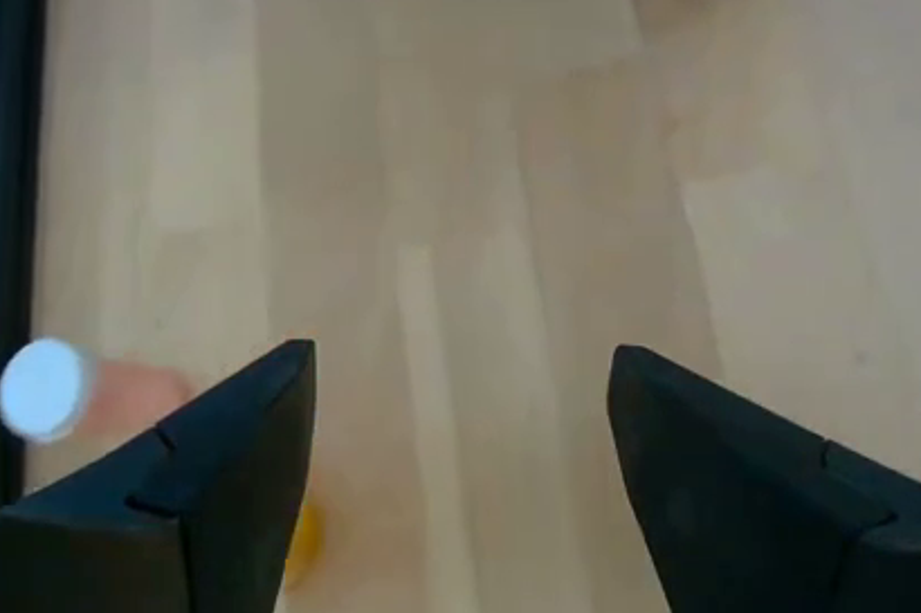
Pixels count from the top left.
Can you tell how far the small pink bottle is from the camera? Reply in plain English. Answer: 195 millimetres or so.
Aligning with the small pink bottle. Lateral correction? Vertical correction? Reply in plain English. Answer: It needs 99 millimetres left and 47 millimetres down.
